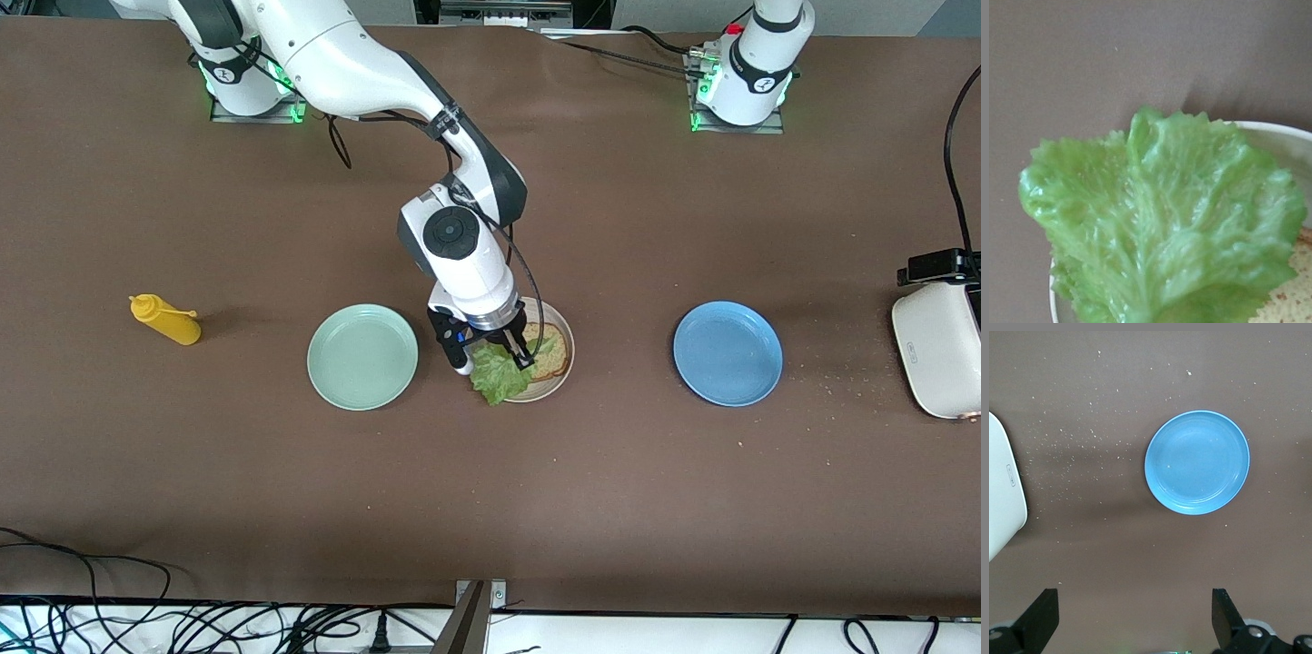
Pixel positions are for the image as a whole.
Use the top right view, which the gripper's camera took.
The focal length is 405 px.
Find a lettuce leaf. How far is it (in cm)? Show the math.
Location: (1163, 229)
Edge pixels: (1054, 290), (1301, 194)
Apparent size = sqrt((1301 - 1054)^2 + (290 - 194)^2) = 265 px
Physical size: about 10.2 cm
Distance from the camera = focal length * physical size / apparent size = 405 * 10.2 / 265 = 15.6 cm
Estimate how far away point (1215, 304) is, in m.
0.154
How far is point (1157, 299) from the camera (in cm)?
14.1
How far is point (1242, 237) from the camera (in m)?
0.147
